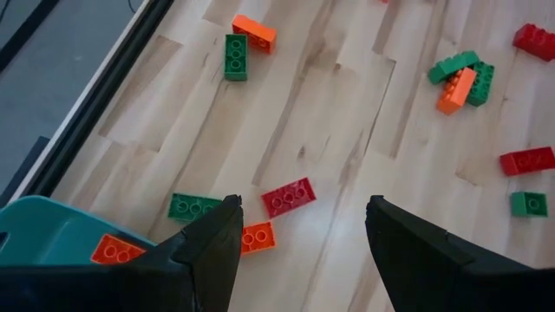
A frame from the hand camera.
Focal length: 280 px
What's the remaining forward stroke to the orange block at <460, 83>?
0.318 m
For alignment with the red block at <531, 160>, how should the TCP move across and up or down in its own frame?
Right by 0.340 m; down by 0.080 m
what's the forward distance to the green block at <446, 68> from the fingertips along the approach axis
0.331 m
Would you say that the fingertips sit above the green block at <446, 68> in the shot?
No
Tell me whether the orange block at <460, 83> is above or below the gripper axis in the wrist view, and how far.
Up by 0.021 m
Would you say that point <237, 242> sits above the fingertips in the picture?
No
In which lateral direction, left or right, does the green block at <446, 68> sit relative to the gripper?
Right
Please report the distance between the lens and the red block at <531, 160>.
0.388 m
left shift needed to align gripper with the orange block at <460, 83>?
No
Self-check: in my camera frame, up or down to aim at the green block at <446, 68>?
Up
